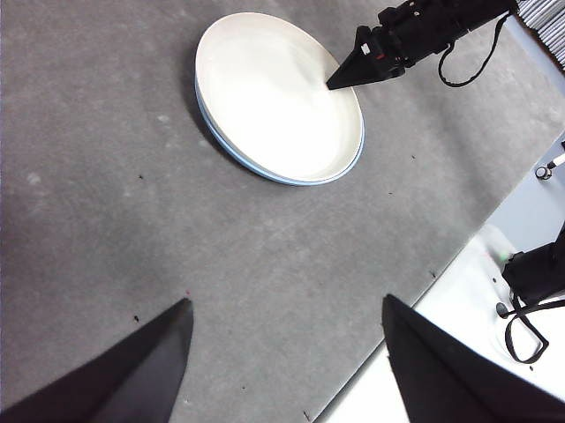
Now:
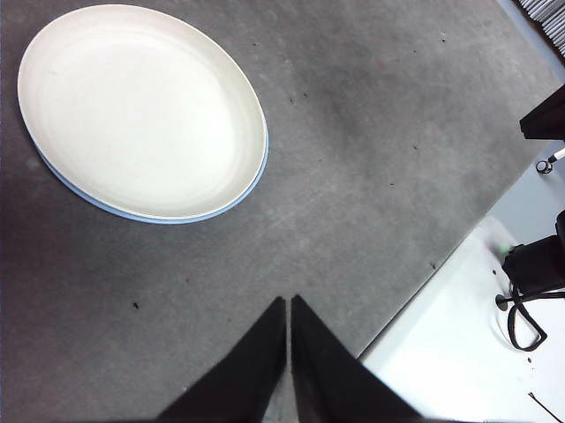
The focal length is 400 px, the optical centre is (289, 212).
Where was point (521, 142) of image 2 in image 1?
[518, 149]
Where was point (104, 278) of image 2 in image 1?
[105, 291]
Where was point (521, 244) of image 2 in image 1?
[520, 252]
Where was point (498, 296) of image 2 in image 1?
[499, 304]
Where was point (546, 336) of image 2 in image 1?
[547, 343]
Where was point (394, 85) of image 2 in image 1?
[391, 95]
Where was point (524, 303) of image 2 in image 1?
[526, 313]
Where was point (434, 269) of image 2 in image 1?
[434, 277]
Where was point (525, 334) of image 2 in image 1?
[526, 343]
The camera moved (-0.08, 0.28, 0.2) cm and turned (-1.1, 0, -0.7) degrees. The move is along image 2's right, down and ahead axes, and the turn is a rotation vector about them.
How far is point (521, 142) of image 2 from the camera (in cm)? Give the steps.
Match in image 1: (518, 149)
Lens distortion: small
Without the rotation = (518, 149) rotated by (1.1, 0, 0.7) degrees = (520, 144)
Shift in y = 144 − 142 = 2 px, too small to triangulate
Depth by eye ≈ 65.5 cm
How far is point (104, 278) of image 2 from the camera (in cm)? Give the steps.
Match in image 1: (105, 291)
Lens distortion: small
Without the rotation = (105, 291) rotated by (1.1, 0, 0.7) degrees = (105, 281)
Shift in y = 281 − 278 = 3 px, too small to triangulate
Depth by eye ≈ 30.2 cm
